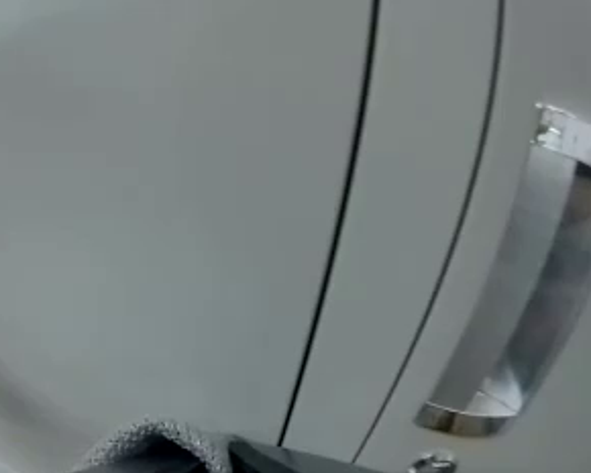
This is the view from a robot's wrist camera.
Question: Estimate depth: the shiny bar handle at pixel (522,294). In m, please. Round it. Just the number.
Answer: 0.08

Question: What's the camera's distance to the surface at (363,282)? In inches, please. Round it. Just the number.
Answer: 3

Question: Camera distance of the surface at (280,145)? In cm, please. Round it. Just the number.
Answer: 8

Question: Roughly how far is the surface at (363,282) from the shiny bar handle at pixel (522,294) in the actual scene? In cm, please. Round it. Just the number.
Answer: 5

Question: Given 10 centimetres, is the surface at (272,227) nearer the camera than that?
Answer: yes

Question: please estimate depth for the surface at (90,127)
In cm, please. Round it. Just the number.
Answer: 8

